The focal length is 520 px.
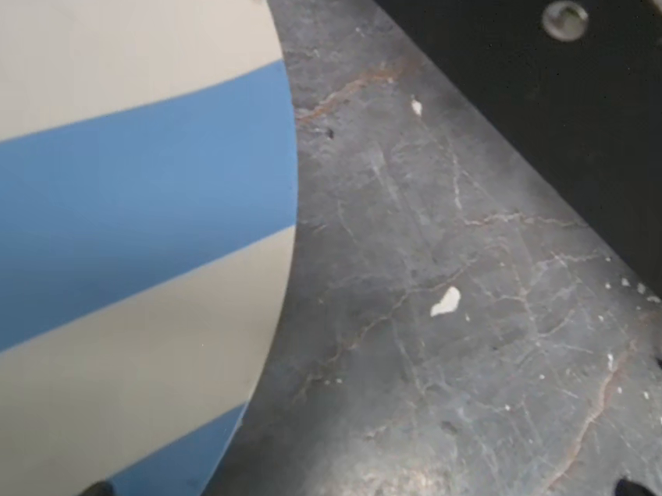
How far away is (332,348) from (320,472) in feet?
0.090

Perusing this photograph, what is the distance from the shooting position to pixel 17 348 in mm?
107

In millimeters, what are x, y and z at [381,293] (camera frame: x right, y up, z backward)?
(14, -11, -141)

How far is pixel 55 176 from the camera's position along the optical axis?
110mm

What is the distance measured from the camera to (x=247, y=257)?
126 mm

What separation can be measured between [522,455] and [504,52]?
0.111 metres

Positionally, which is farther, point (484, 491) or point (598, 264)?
point (598, 264)

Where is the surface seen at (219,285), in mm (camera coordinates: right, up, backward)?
(-25, -8, -123)

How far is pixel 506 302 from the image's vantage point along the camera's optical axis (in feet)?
0.522

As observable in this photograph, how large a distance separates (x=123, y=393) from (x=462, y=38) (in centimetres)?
10.1

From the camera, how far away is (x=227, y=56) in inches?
4.82

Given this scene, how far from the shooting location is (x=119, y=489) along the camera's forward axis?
0.111 meters

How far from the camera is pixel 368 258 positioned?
0.140m

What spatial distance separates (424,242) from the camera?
0.148m

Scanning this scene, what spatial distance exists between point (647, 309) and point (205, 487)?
16.0cm

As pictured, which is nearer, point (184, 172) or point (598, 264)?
point (184, 172)

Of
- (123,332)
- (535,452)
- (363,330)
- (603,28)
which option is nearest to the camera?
(603,28)

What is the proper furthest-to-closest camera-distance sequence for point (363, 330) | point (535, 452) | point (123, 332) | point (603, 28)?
point (535, 452) → point (363, 330) → point (123, 332) → point (603, 28)

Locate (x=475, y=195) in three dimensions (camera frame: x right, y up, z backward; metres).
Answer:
(0.044, 0.015, -0.157)

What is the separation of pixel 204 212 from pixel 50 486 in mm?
57

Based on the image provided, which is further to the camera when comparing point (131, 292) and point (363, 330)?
point (363, 330)

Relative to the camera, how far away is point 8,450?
106mm

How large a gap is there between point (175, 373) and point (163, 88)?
0.059m
